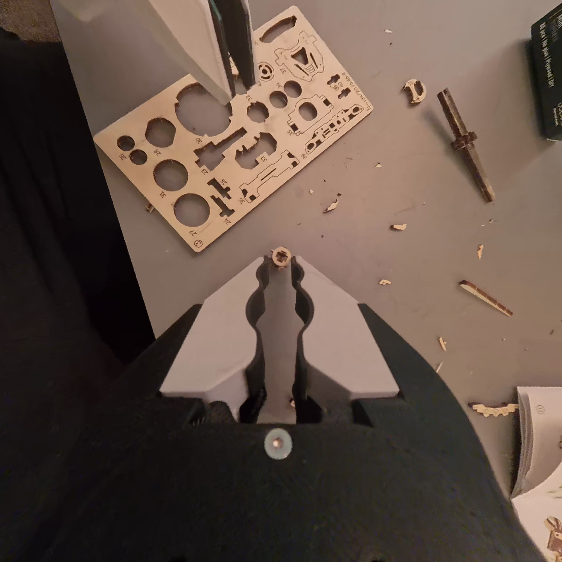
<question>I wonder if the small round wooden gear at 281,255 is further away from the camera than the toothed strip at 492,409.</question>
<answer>No.</answer>
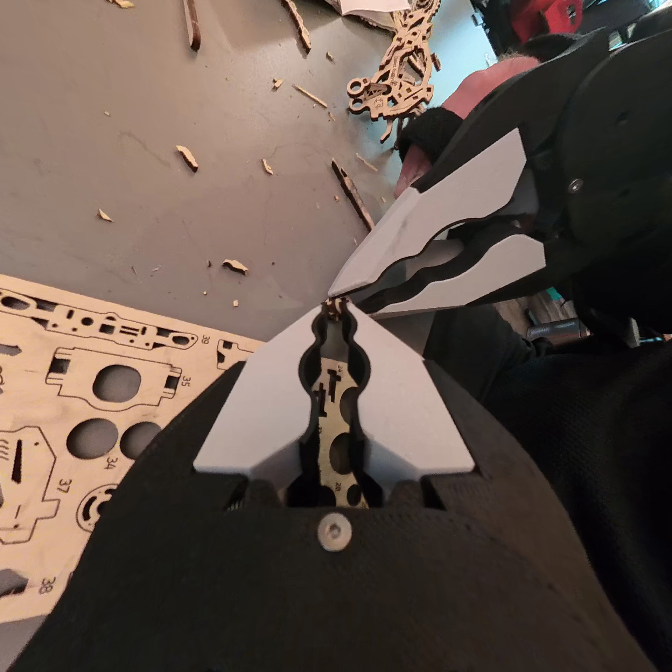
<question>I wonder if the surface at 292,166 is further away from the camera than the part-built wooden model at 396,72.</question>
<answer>No.</answer>
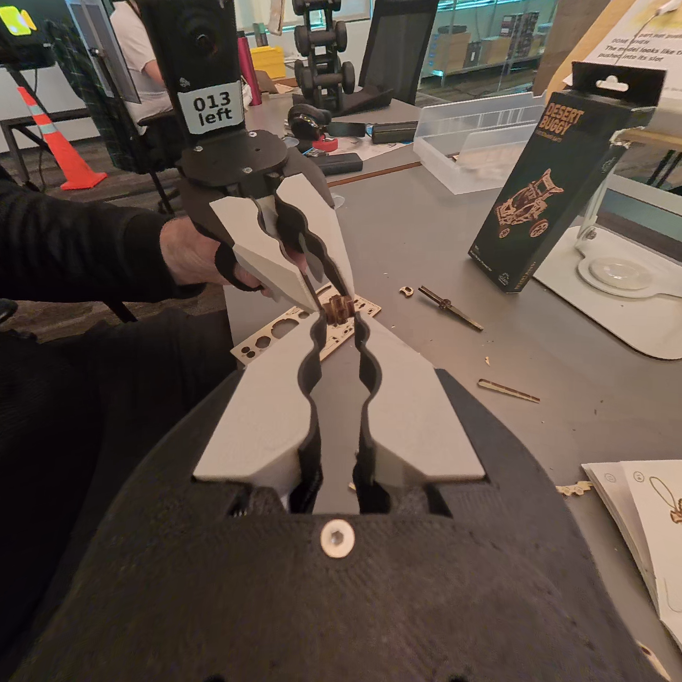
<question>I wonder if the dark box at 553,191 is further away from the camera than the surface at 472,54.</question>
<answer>No.</answer>
